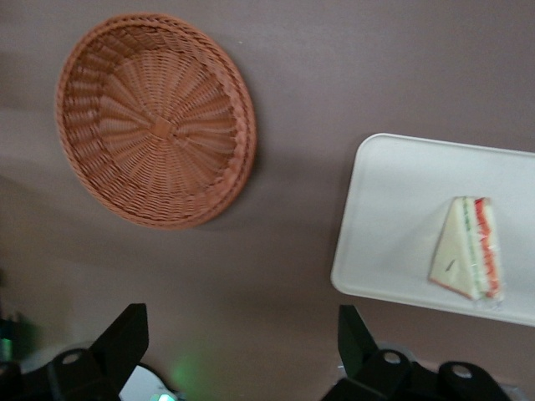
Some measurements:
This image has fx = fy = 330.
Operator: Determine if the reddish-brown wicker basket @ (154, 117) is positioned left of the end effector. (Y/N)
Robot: Y
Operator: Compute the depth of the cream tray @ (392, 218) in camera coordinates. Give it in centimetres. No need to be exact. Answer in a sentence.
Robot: The depth of the cream tray @ (392, 218) is 50 centimetres.
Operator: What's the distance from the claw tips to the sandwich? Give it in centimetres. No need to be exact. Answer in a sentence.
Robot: The distance separating the sandwich from the fingertips is 39 centimetres.
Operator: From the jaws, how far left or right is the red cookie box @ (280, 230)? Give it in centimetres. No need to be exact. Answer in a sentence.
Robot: This photo doesn't show any red cookie box.
